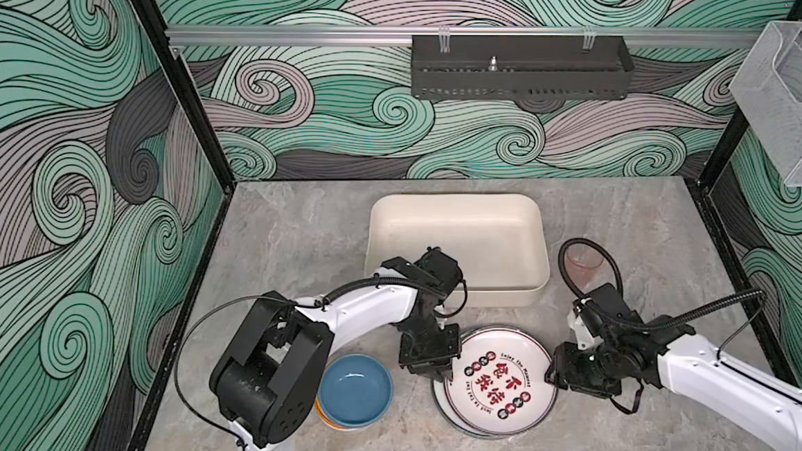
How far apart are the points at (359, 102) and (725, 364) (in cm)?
87.6
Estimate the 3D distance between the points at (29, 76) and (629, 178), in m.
1.196
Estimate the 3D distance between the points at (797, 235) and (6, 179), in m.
1.299
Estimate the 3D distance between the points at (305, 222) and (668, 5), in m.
0.881
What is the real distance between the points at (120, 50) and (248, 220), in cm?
42.7
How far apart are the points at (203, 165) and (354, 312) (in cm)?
80.4
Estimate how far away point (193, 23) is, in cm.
97.5
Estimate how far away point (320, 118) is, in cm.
115.4
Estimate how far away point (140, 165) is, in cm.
94.1
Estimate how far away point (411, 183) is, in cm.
125.4
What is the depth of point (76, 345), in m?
0.776
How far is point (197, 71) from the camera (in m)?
1.053
